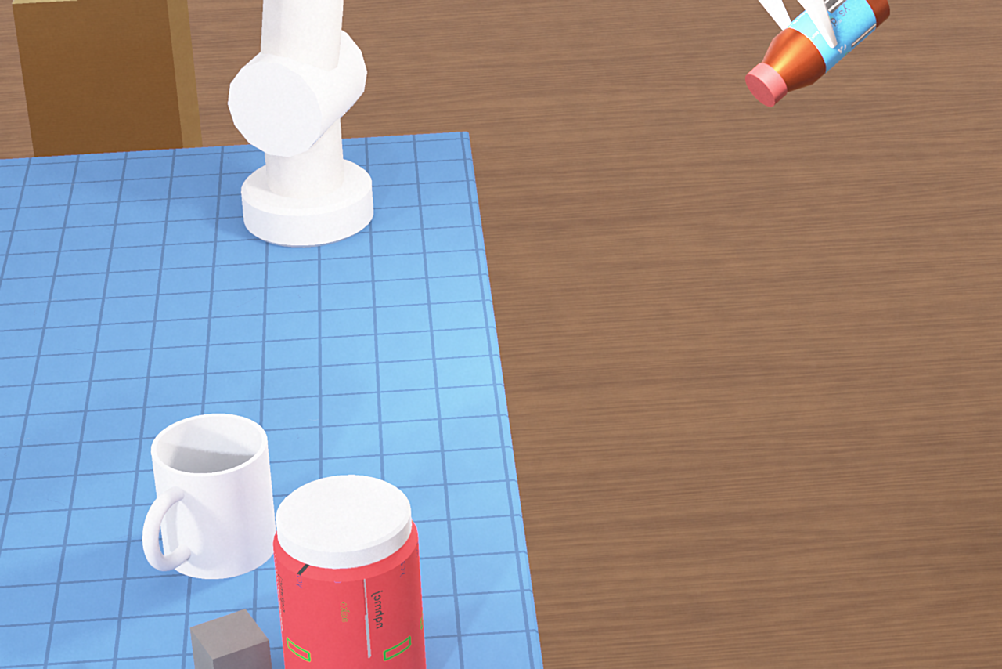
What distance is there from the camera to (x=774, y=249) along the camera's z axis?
152.91 inches

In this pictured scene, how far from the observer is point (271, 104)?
73.16 inches

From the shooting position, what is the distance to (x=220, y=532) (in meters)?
1.497

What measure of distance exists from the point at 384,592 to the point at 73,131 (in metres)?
2.260

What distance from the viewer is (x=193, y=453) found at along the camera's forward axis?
1.546m

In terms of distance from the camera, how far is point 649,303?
12.267ft

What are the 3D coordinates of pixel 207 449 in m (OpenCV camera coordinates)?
(-0.194, 0.076, 1.548)

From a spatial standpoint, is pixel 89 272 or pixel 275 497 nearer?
pixel 275 497

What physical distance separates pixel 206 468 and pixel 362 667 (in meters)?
0.255

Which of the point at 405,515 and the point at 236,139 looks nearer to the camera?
the point at 405,515

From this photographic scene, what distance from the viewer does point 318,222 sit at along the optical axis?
189.7cm

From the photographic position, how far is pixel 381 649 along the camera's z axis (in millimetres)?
1352

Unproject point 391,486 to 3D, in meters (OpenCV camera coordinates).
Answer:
(-0.064, 0.089, 1.368)

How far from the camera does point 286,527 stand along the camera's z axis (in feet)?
4.382

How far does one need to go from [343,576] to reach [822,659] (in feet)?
5.595

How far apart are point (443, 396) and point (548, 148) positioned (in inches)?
101.60

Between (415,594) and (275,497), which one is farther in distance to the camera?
(275,497)
